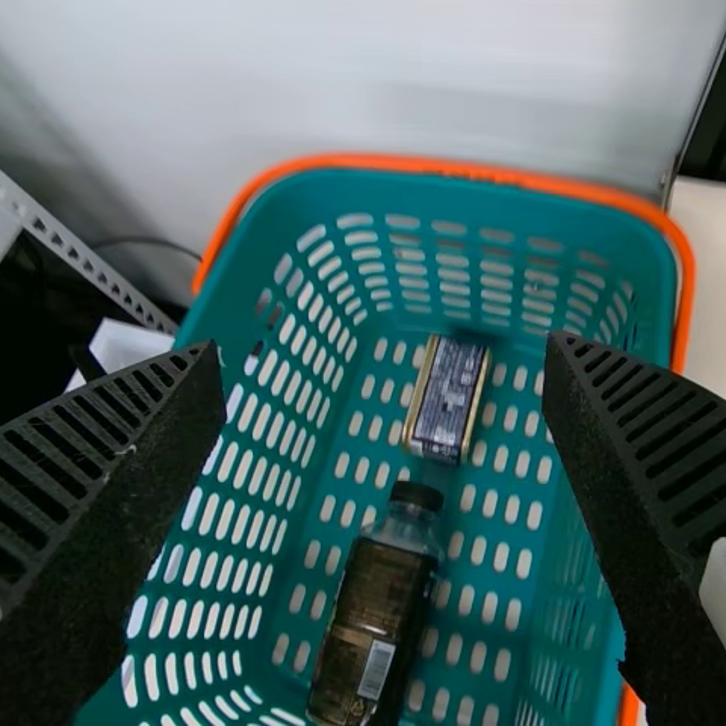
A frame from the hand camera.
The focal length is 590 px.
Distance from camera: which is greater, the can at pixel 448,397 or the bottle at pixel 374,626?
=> The can is the farther one.
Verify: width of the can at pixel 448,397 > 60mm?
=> No.
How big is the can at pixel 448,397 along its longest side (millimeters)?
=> Approximately 98mm.
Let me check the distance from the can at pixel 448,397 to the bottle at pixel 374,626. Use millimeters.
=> Roughly 174mm.
